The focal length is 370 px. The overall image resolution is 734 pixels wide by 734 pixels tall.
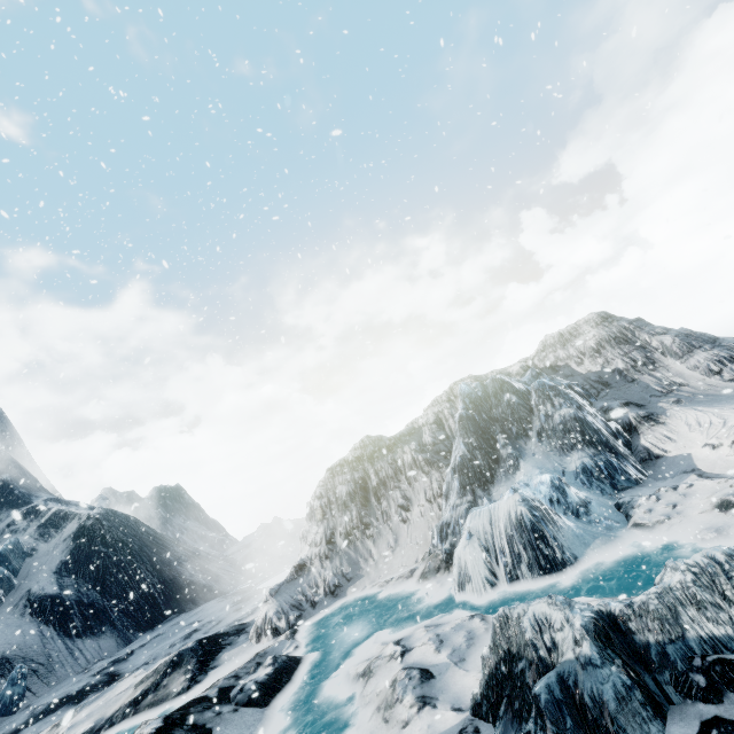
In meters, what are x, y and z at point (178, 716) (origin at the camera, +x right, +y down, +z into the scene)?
(-3.74, 6.92, 7.28)

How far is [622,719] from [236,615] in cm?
2054

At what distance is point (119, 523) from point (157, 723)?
31027mm

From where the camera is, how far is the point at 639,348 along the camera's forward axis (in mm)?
14727

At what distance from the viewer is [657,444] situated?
35.0 ft

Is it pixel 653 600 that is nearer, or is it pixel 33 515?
pixel 653 600

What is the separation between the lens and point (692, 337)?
1406cm

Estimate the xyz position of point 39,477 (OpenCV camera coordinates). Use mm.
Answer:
(-42379, 14324, 47500)

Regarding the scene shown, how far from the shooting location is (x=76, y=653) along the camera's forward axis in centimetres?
2186

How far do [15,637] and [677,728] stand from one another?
109ft

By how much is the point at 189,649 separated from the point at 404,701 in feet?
37.1

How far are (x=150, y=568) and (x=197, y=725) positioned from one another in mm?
27519

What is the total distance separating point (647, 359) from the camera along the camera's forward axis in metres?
14.2

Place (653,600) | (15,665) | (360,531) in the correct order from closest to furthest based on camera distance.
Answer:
(653,600) < (360,531) < (15,665)

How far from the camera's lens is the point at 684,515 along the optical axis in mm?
7156

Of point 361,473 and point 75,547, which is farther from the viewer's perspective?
point 75,547

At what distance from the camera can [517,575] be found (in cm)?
789

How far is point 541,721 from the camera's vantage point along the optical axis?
3334mm

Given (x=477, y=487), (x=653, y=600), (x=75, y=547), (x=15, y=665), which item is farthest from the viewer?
(x=75, y=547)

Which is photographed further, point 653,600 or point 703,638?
point 653,600

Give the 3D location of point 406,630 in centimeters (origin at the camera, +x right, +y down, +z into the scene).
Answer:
(89, 593, 827)

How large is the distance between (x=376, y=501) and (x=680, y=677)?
1381cm

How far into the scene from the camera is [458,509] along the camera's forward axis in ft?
39.9
